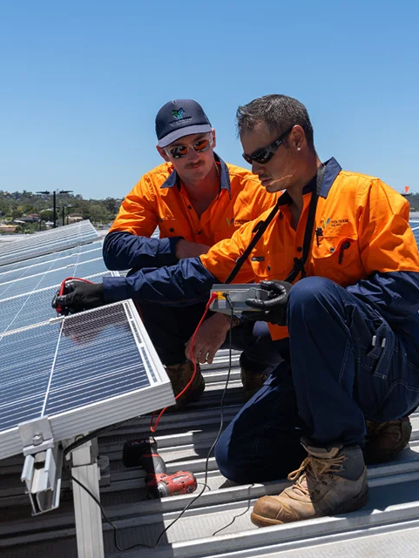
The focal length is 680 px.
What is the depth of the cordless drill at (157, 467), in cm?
322.3
